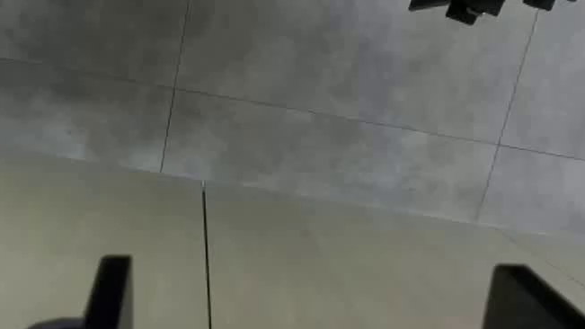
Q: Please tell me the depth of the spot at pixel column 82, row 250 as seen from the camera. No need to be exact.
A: approximately 55 centimeters
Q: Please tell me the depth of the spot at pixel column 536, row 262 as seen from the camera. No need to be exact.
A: approximately 86 centimeters
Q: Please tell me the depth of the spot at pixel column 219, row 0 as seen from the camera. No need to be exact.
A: approximately 92 centimeters
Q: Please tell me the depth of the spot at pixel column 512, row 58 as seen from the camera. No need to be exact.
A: approximately 99 centimeters
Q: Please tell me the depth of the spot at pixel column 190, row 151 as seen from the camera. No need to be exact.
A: approximately 95 centimeters
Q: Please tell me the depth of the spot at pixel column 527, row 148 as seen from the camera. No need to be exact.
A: approximately 102 centimeters
